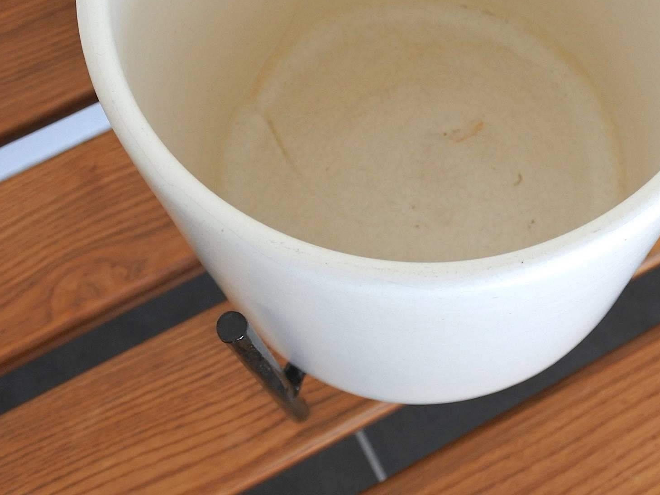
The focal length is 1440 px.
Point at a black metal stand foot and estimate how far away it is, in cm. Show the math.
Position in the image: (264, 364)
Edges: (222, 314), (307, 416)
Apparent size = sqrt((307 - 222)^2 + (416 - 314)^2) = 133 px
Real size ≈ 5.4 cm
Distance = focal length * real size / apparent size = 1440 * 5.4 / 133 = 58.5 cm
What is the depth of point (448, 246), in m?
0.68
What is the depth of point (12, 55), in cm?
73.6
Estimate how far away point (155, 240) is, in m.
0.70
